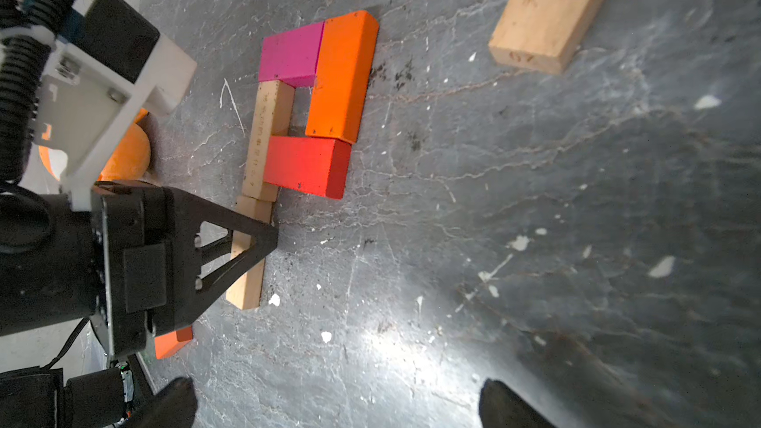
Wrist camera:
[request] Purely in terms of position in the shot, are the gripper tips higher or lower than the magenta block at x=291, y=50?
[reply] The gripper tips are lower in the shot.
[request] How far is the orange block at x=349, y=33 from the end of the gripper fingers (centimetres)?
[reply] 15.8 centimetres in a straight line.
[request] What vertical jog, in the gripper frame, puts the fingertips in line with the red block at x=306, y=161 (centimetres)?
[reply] You'd move 4.1 centimetres up.
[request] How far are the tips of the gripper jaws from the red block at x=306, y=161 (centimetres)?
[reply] Something like 11.9 centimetres.
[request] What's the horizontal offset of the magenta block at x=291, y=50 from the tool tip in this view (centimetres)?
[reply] I'd say 3.4 centimetres to the left.
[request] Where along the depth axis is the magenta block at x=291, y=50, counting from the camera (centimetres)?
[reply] 18.8 centimetres or so.
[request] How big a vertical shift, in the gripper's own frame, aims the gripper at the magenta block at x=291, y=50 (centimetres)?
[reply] It's 9.7 centimetres up.
